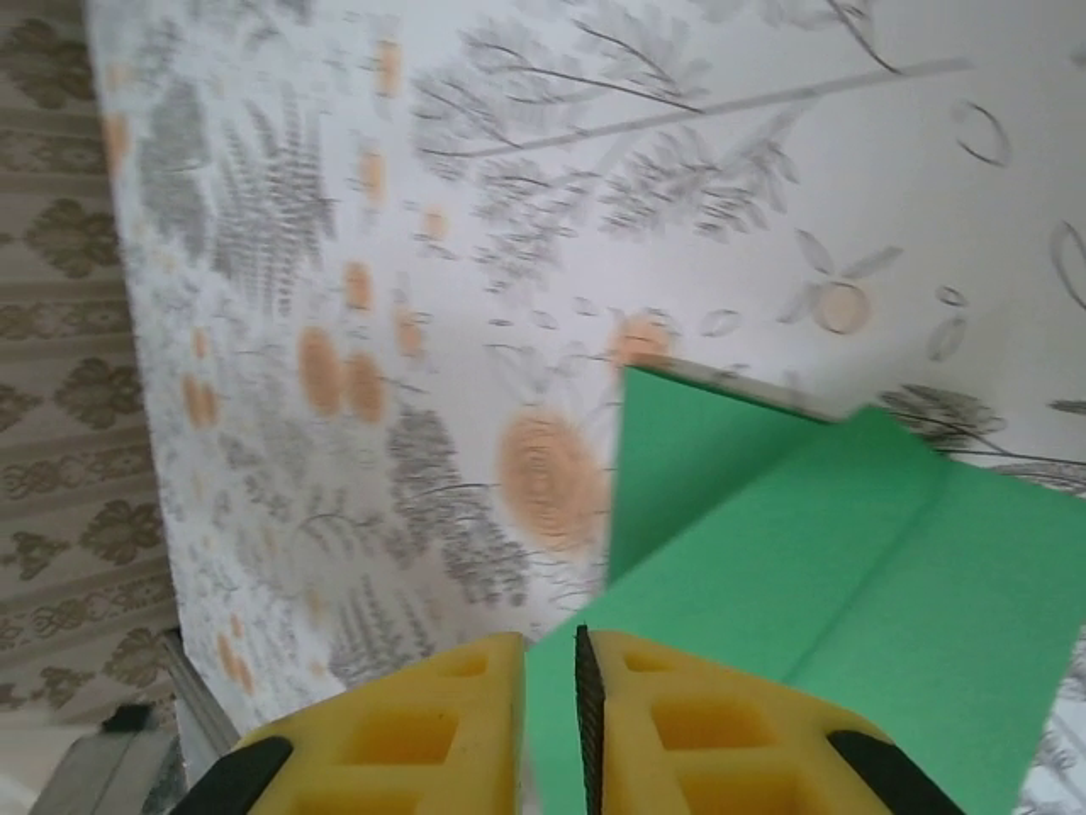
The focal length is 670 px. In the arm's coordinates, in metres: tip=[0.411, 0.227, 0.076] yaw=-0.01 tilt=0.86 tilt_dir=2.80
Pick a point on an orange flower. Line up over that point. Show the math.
Orange flower: at (548, 471)
Where the gripper would land: (776, 539)
Gap right in the image ≈ -0.073 m
Gap up in the image ≈ -0.001 m
Image right, in the arm's axes = (cos(yaw), sin(yaw)) = (cos(-0.01), sin(-0.01)) = (1.000, -0.010)
Image up, in the arm's axes = (-sin(yaw), cos(yaw)) = (0.010, 1.000)
Move = gap right × image right + gap up × image up = -0.073 × (1.000, -0.010) + (-0.001) × (0.010, 1.000) = (-0.073, 0.000) m
Target = tip + move = (0.411, 0.227) + (-0.073, 0.000) = (0.338, 0.227) m
Distance to move = √((-0.073)² + 0.000²) = 0.073 m
Lined up before moving (within 0.02 m)? 0.073 ≥ 0.02, so no
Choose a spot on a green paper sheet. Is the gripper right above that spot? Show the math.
Green paper sheet: at (888, 578)
Where the gripper would land: (776, 539)
Gap right in the image ≈ 0.021 m
Gap up in the image ≈ -0.003 m
Image right, in the arm's axes = (cos(yaw), sin(yaw)) = (cos(-0.01), sin(-0.01)) = (1.000, -0.010)
Image up, in the arm's axes = (-sin(yaw), cos(yaw)) = (0.010, 1.000)
Move = gap right × image right + gap up × image up = 0.021 × (1.000, -0.010) + (-0.003) × (0.010, 1.000) = (0.021, -0.003) m
Target = tip + move = (0.411, 0.227) + (0.021, -0.003) = (0.432, 0.224) m
Distance to move = √(0.021² + (-0.003)²) = 0.021 m
Lined up (within 0.02 m)? 0.021 ≥ 0.02, so no
